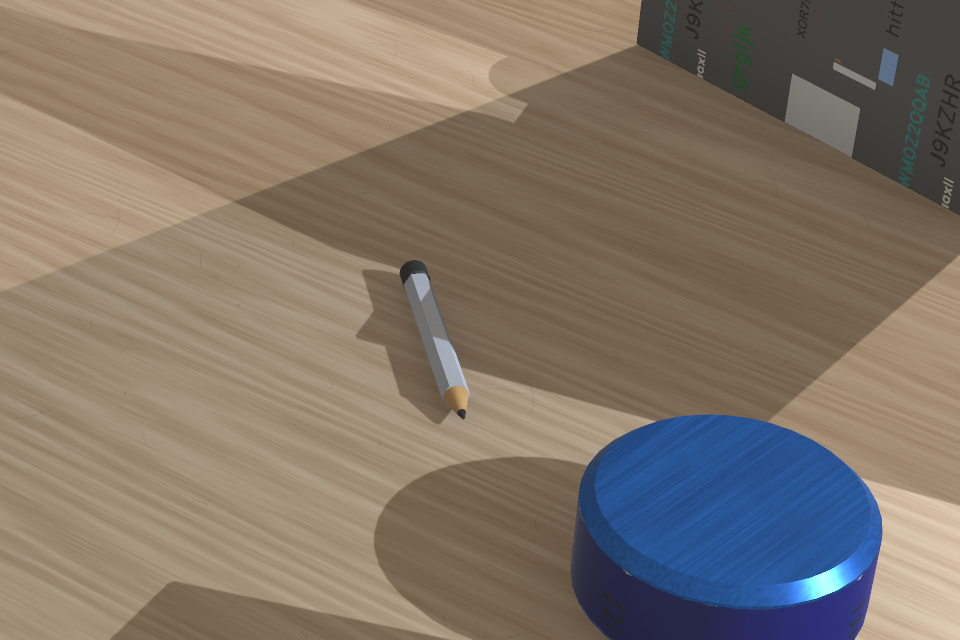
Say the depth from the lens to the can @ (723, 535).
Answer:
Roughly 639 millimeters.
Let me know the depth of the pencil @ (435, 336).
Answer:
I'd estimate 757 millimeters.
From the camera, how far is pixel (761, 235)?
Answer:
I'd estimate 841 millimeters.
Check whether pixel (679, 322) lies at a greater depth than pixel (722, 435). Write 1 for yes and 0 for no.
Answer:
1
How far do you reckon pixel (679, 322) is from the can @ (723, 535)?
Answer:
That's roughly 161 millimeters.
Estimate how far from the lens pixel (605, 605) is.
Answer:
It's 644 millimeters away.
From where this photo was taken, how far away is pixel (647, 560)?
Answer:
Its depth is about 629 millimeters.
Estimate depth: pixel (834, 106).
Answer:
I'd say 889 millimeters.
